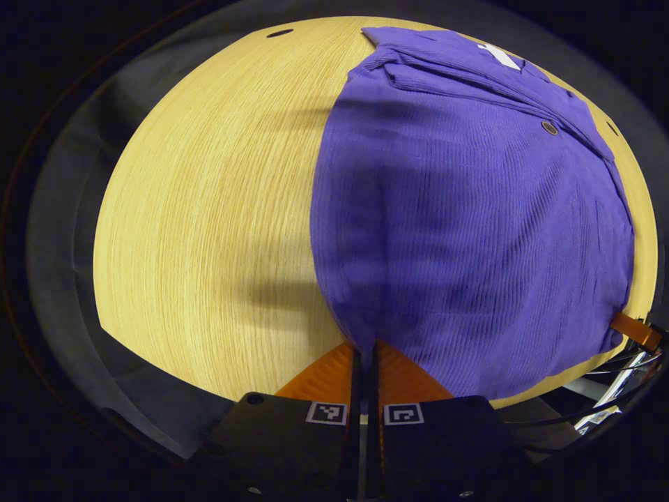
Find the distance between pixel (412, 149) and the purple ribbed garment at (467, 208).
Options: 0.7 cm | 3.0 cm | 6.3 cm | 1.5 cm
6.3 cm
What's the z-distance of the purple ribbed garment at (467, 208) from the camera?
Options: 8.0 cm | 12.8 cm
12.8 cm
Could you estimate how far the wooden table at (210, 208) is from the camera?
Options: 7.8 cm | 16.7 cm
16.7 cm
